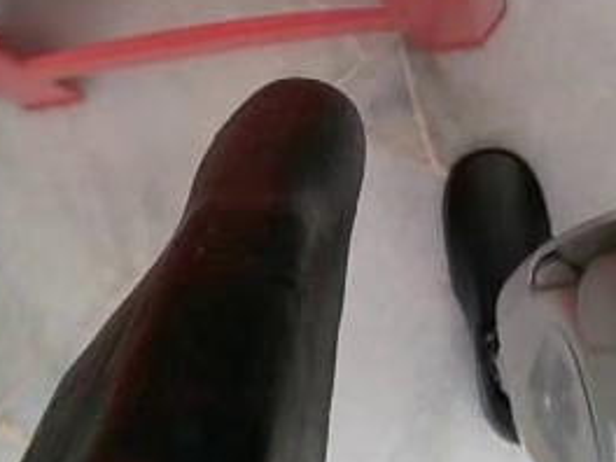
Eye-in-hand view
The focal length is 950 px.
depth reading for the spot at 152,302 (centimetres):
6.8
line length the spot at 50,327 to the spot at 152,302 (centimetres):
64.9
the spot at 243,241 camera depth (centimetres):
7.3
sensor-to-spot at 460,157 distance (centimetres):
64.6
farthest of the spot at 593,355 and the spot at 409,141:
spot at 409,141
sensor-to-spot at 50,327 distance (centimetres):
69.3
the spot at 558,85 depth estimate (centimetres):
63.3
